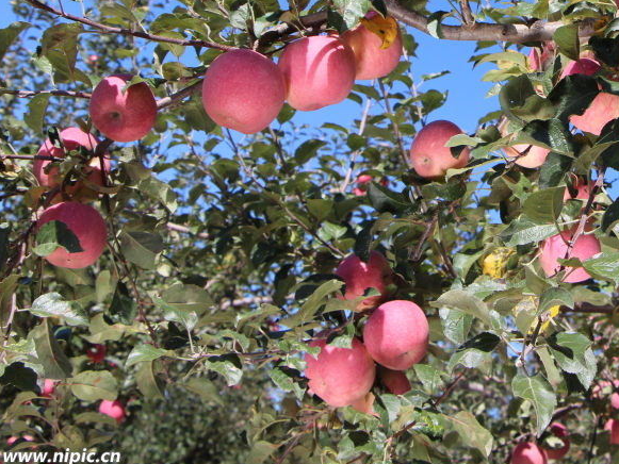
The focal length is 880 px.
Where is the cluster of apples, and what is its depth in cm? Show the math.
Location: (298, 75)
Edges: (202, 103), (401, 39)
Span in the image = sqrt((401 - 202)**2 + (103 - 39)**2) = 209 px
Real span ~ 21.8 cm
Depth = focal length * real span / span in the image = 880 * 21.8 / 209 = 91.8 cm
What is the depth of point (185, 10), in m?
1.025
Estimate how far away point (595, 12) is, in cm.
87.5
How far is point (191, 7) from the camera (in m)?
0.987
